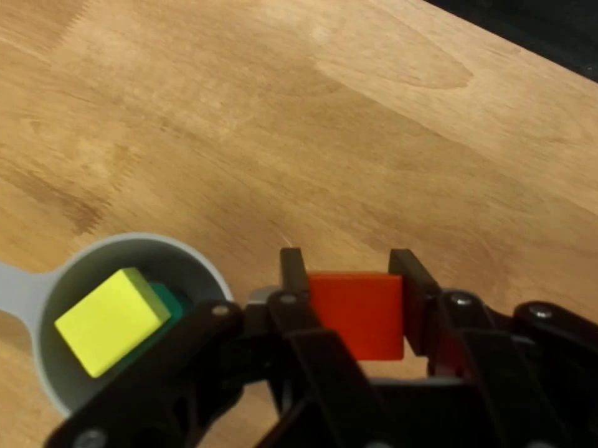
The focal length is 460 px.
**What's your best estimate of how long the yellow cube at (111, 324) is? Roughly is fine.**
At full length, the yellow cube at (111, 324) measures close to 4cm.

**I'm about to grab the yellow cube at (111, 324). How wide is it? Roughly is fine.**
The yellow cube at (111, 324) is roughly 3cm across.

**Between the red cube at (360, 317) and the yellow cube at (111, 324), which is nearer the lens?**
For the yellow cube at (111, 324) versus the red cube at (360, 317), closer to the camera is the red cube.

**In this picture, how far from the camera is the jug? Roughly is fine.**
The camera depth at the jug is 20cm.

